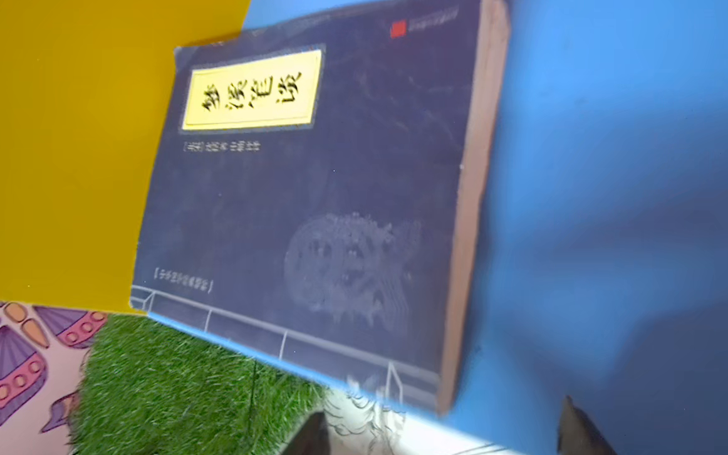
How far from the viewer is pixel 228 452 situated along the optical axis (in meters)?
0.355

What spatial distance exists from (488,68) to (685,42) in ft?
0.194

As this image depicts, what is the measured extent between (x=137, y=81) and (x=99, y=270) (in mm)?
89

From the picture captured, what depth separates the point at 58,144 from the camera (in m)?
0.216

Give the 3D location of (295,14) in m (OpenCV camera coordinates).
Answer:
(-0.036, -0.111, 0.238)

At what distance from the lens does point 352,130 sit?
0.531 ft

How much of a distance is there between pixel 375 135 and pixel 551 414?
0.331ft

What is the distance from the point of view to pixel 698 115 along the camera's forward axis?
0.099 meters

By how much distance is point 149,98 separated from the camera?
24.0 cm

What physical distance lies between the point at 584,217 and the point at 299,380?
0.246 metres

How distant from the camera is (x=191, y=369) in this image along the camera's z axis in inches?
16.47

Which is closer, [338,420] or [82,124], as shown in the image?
[82,124]

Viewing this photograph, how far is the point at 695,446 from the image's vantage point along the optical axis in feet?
0.287

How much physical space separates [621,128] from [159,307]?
0.211 metres

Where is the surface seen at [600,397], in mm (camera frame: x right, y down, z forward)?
(61, 41, 102)

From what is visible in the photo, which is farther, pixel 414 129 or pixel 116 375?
pixel 116 375

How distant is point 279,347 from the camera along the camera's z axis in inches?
6.62

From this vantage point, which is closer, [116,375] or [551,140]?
[551,140]

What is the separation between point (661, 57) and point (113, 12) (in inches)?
9.57

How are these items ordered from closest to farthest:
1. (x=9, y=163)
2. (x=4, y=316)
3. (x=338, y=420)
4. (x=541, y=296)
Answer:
(x=541, y=296) → (x=9, y=163) → (x=338, y=420) → (x=4, y=316)

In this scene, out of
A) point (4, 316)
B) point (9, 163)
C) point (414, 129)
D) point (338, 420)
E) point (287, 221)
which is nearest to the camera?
point (414, 129)

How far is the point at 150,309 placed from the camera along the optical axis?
0.753 ft

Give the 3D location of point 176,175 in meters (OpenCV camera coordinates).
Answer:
(-0.090, -0.025, 0.230)
